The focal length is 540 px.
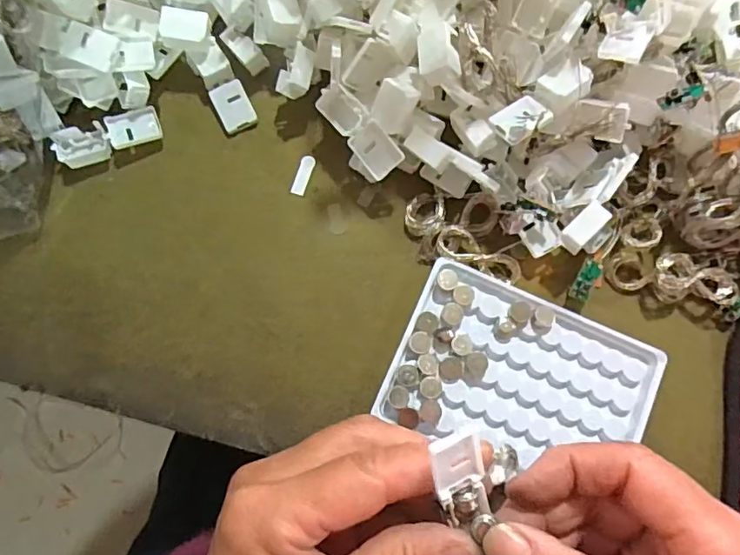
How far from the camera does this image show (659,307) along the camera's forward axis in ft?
0.965

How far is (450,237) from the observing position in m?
0.295

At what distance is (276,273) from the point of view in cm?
29.6

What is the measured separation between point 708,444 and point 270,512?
0.230 meters

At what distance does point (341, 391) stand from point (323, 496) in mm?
93

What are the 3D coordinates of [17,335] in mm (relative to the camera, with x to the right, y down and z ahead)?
(-185, 30, 285)

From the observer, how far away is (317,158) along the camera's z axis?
306 millimetres

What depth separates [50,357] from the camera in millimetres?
283

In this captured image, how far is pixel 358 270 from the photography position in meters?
0.296

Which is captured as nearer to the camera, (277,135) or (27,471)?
(277,135)

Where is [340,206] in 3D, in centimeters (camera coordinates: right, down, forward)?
(-1.6, -4.0, 30.2)

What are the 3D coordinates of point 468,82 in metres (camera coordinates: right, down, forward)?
(0.050, -0.099, 0.275)

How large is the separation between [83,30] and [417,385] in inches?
9.79

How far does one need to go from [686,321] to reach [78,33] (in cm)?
35.3

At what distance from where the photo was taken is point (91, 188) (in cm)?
30.0

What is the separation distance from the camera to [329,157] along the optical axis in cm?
30.7

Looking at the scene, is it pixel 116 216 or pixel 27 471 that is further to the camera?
pixel 27 471

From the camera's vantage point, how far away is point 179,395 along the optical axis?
282 millimetres

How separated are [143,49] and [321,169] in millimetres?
112

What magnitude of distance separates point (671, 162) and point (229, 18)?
0.258 metres

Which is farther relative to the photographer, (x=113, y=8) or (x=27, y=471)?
(x=27, y=471)
